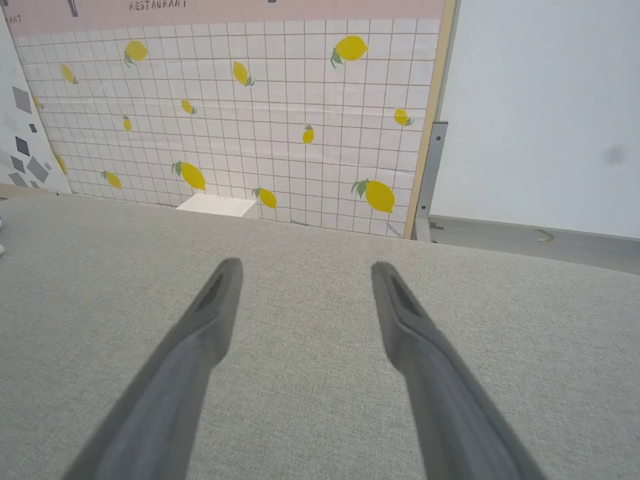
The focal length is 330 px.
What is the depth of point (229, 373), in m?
0.248
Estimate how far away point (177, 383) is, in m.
0.067
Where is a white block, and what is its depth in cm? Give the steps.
Location: (210, 204)
Endpoints: (186, 201), (259, 210)
Apparent size = √((259 − 186)² + (210 − 201)²) = 74 px
Real size ≈ 23.5 cm
Distance from the camera = focal length × real size / apparent size = 330 × 23.5 / 74 = 104.8 cm
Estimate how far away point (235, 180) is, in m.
1.030
